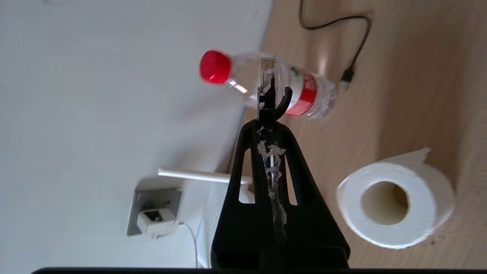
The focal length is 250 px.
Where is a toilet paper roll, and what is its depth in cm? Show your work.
Location: (393, 223)
Opposite edges: (381, 160), (413, 244)
Apparent size = sqrt((413 - 381)^2 + (244 - 160)^2) = 90 px
True size ≈ 7.7 cm
Depth = focal length * true size / apparent size = 250 * 7.7 / 90 = 21.4 cm
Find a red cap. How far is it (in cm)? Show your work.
Location: (215, 64)
Opposite edges: (212, 83), (217, 51)
Apparent size = sqrt((217 - 212)^2 + (83 - 51)^2) = 32 px
True size ≈ 3.2 cm
Depth = focal length * true size / apparent size = 250 * 3.2 / 32 = 25.0 cm
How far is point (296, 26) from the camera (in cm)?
43.7
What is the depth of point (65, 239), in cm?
40.4
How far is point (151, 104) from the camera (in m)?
0.42
